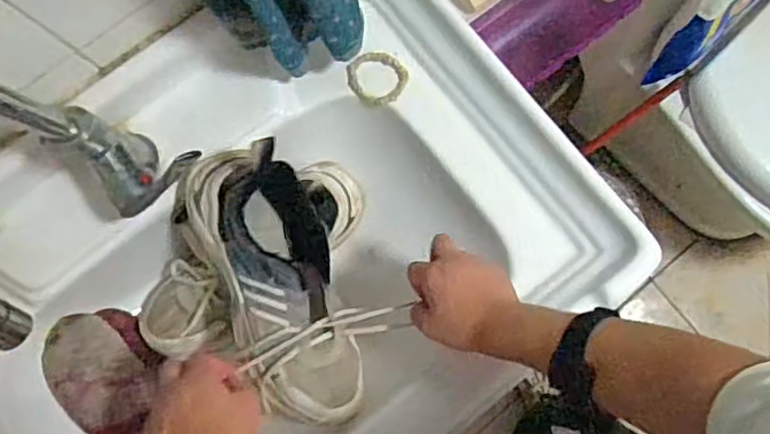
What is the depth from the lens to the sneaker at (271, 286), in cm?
63.2
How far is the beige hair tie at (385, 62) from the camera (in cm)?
70.5
